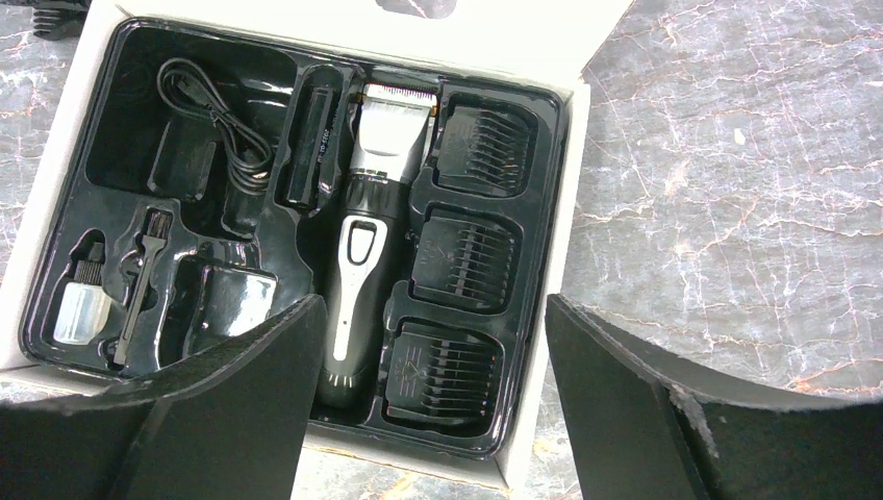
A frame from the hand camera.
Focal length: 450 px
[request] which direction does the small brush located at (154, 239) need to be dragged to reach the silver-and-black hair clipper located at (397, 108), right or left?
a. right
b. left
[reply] a.
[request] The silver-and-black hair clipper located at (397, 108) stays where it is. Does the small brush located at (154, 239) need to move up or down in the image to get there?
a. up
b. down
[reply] a.
